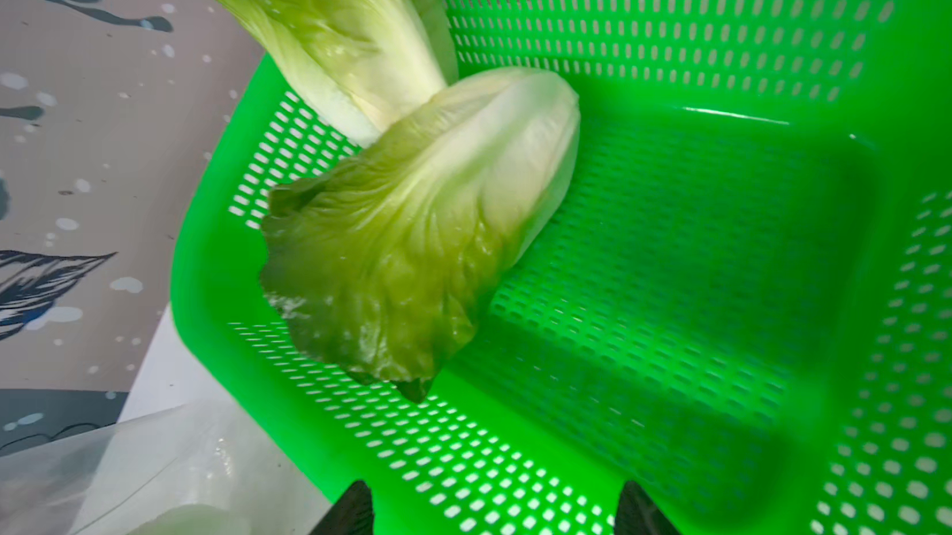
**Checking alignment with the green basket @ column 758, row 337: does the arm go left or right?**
right

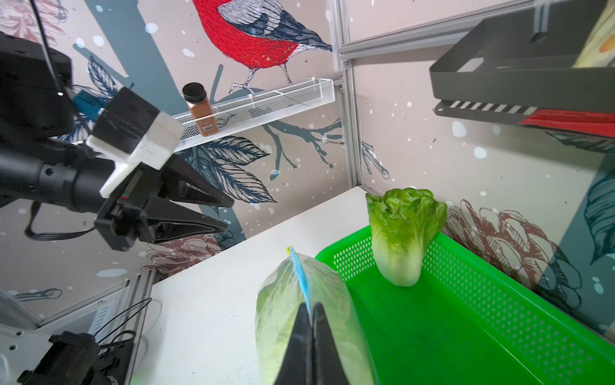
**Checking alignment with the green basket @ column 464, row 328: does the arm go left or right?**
right

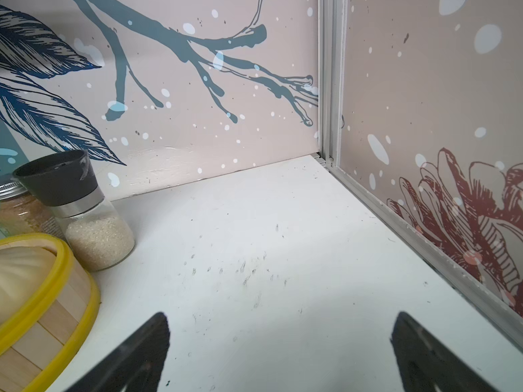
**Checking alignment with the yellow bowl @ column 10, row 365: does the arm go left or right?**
left

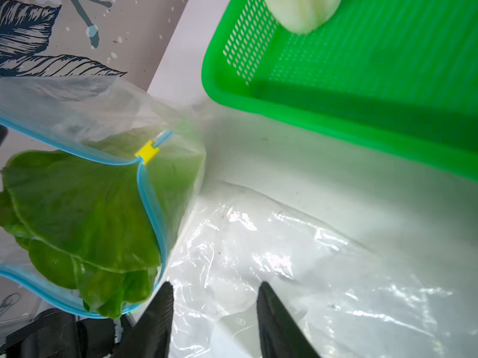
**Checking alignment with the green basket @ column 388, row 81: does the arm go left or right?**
right

